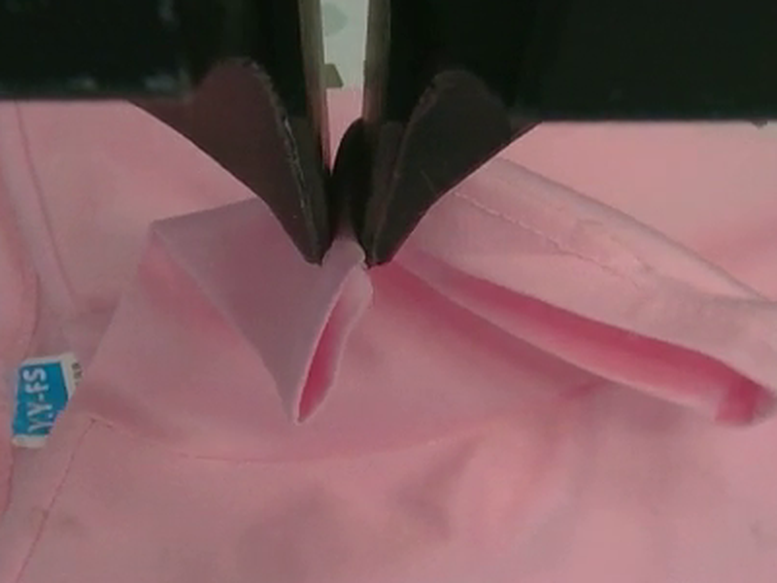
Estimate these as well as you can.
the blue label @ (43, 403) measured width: 13 millimetres
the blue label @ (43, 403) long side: 23 millimetres
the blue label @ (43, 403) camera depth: 196 millimetres
